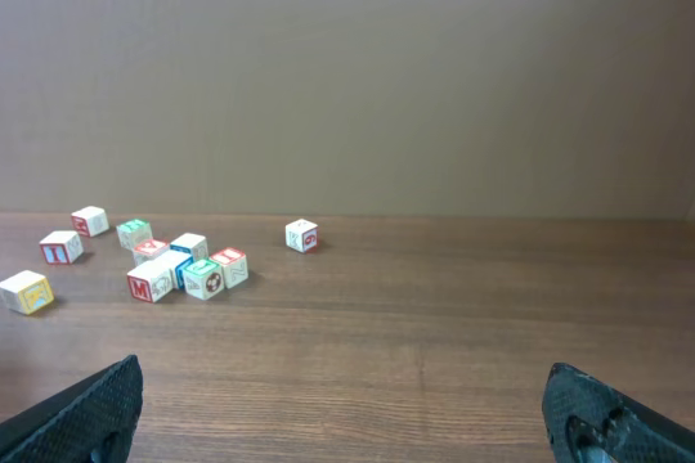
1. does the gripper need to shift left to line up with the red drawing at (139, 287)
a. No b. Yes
b
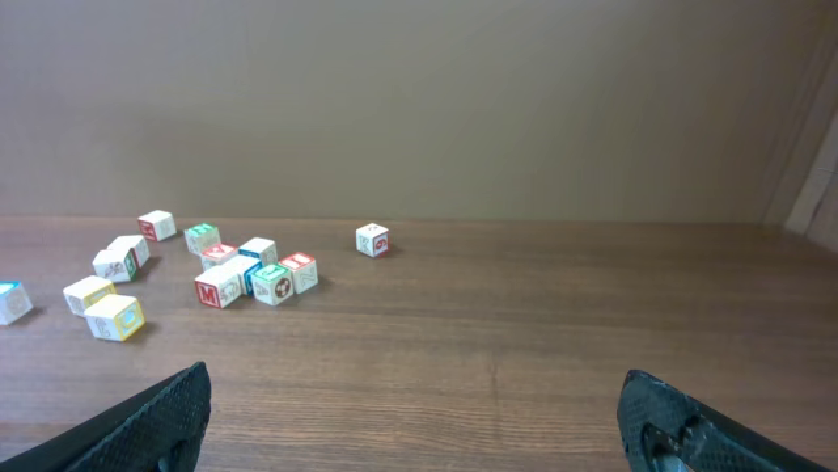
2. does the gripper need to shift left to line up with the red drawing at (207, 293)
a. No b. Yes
b
